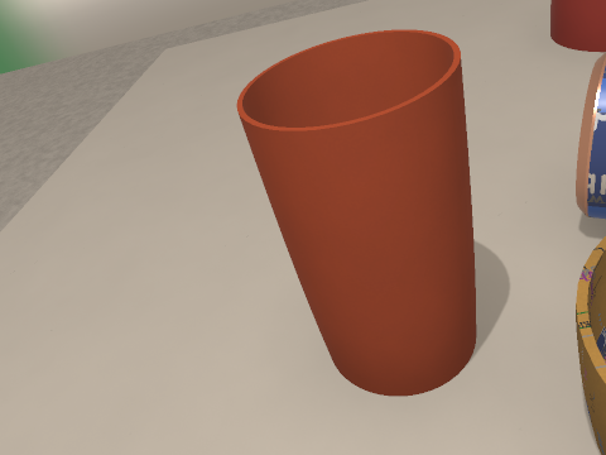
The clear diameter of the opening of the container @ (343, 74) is 64 millimeters.
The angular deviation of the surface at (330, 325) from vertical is 3°.
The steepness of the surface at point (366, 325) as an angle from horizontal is 88°.
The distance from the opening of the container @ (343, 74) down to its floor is 112 millimeters.
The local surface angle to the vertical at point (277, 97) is 0°.
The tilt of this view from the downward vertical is 55°.
